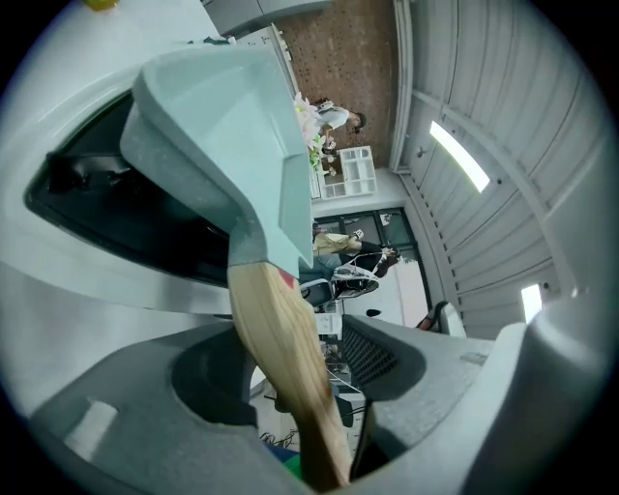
the surface at (424, 191) distance to camera: 2.5 m
sensor-to-surface at (366, 146) distance: 2.7 m
the surface at (424, 191) to the surface at (380, 126) dist: 1.7 m
the surface at (336, 173) depth value: 3.2 m
the surface at (359, 302) observed depth: 2.7 m
farther from lens, the surface at (391, 193) or the surface at (433, 241): the surface at (391, 193)
